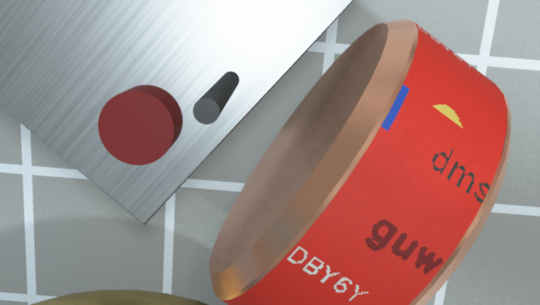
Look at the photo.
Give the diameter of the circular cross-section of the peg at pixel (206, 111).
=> ~0.5 cm
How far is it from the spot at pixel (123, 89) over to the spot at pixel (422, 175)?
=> ~10.3 cm
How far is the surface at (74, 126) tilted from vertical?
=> ~90°
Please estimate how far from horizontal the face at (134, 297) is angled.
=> ~80°
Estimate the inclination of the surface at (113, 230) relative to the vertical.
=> ~90°
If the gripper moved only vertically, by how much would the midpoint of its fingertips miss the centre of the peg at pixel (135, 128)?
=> ~4.5 cm
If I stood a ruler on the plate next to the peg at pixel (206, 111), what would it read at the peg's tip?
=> ~5.8 cm
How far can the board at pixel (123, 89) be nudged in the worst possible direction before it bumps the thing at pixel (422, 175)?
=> ~0.8 cm
